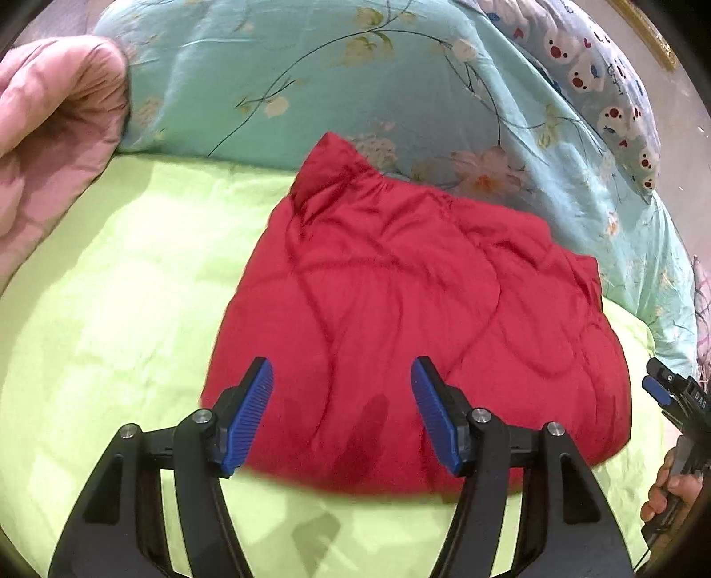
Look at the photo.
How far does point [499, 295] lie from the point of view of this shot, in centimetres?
19.9cm

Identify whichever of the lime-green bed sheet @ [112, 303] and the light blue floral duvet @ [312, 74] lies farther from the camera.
the light blue floral duvet

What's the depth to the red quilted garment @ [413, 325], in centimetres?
17.5cm

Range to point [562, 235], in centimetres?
33.2cm

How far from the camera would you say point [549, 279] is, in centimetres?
22.3cm

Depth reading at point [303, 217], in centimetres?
22.0cm

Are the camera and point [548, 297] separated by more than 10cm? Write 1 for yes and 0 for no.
1

